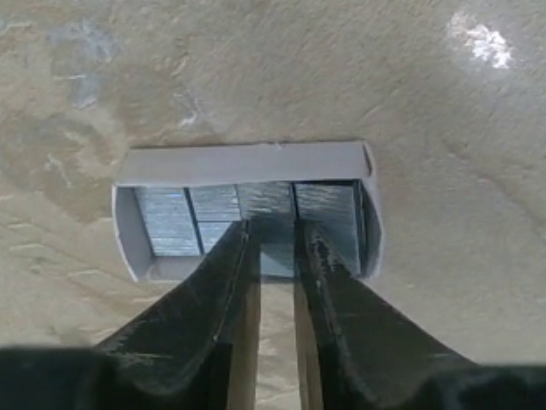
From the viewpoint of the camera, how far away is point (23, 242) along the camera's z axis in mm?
182

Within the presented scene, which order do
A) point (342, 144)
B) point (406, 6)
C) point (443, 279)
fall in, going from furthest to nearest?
point (443, 279) → point (342, 144) → point (406, 6)

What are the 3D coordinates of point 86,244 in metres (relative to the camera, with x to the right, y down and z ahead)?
(-0.048, 0.010, 0.179)

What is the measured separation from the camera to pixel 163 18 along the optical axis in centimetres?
13.6

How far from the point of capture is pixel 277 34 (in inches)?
5.32

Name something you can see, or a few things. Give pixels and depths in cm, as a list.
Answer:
- small open white tray [245,169]: 15.0 cm

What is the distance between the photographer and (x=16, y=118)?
0.514 ft

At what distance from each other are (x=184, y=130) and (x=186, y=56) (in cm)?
1.8

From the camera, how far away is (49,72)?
5.81 inches

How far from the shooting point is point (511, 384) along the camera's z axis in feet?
0.129

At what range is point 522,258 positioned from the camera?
164mm

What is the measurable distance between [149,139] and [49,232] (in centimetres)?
4.3

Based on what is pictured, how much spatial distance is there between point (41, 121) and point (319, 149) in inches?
2.50

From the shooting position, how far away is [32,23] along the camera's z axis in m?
0.140

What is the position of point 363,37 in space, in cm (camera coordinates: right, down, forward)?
(1.8, -3.3, 13.3)

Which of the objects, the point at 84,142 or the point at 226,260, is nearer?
the point at 226,260

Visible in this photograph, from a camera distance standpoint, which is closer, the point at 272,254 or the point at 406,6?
the point at 406,6

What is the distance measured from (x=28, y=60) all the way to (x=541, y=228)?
12.0 centimetres
